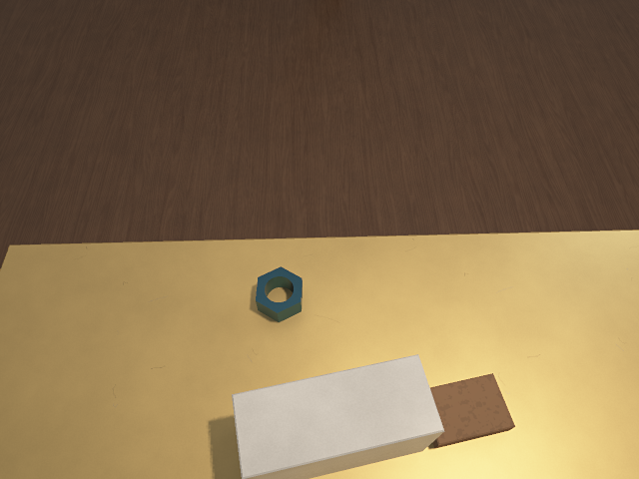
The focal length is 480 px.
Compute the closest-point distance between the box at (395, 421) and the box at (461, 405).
0.008 m.

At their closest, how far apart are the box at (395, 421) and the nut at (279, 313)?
0.062 m.

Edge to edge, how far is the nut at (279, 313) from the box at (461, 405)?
0.098 m.

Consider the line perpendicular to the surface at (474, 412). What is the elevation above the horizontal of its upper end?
90 degrees.

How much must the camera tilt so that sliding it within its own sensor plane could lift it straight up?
57 degrees.

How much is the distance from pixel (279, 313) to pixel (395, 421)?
0.116 m.

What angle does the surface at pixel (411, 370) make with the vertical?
90 degrees.

